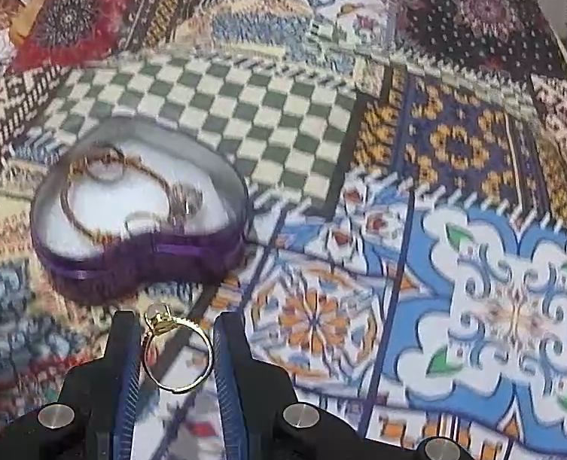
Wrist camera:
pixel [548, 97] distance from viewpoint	48.1cm
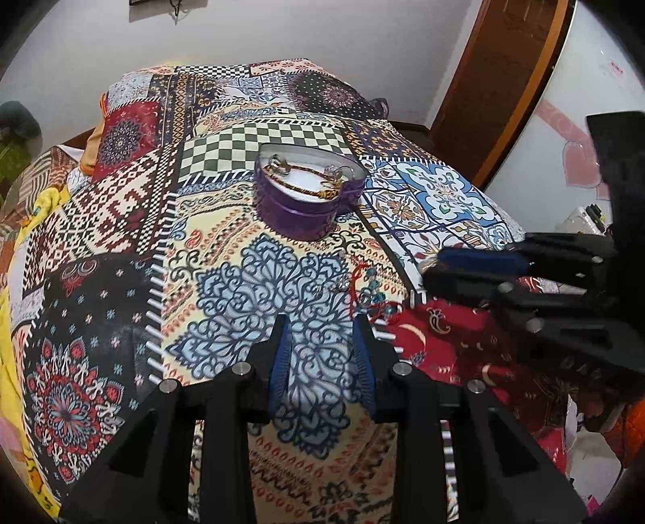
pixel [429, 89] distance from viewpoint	159.6cm
